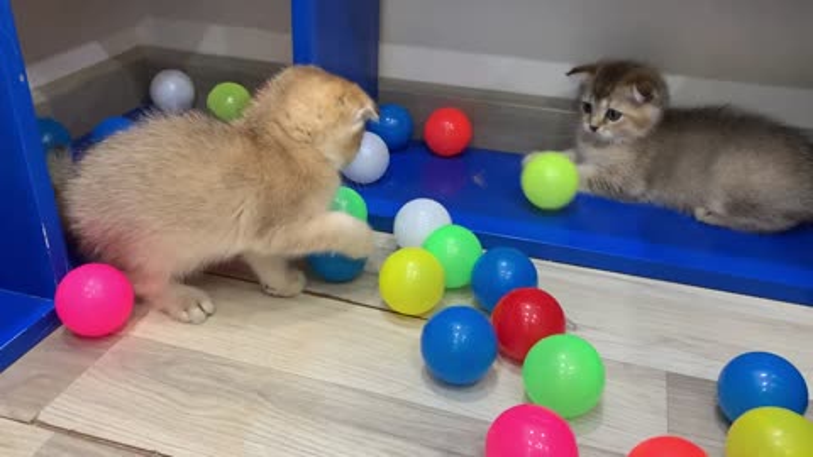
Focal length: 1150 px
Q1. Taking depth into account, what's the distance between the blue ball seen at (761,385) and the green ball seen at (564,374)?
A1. 143mm

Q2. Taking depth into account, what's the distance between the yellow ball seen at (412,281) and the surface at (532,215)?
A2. 232mm

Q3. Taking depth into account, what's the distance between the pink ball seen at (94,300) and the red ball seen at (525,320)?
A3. 337mm

